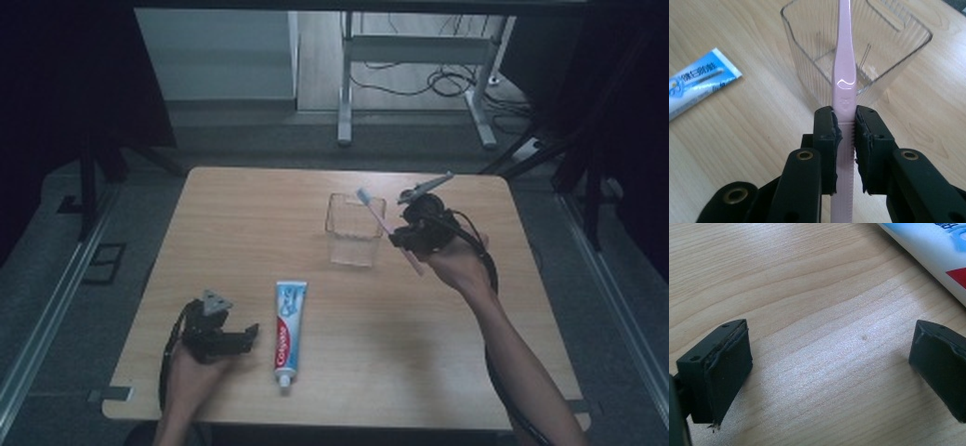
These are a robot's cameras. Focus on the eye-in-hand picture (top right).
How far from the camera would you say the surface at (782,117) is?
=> The estimated depth of the surface at (782,117) from the camera is 26.2 centimeters.
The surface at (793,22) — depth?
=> From the lens, the surface at (793,22) is about 20.7 centimeters away.
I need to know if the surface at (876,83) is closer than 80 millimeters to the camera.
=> No.
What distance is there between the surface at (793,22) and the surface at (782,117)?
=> The direct distance between the surface at (793,22) and the surface at (782,117) works out to 11.5 centimeters.
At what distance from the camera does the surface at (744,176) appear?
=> The range from the camera to the surface at (744,176) is 23.7 centimeters.
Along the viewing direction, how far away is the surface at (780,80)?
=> Along the camera's viewing axis, the surface at (780,80) is 28.1 centimeters out.
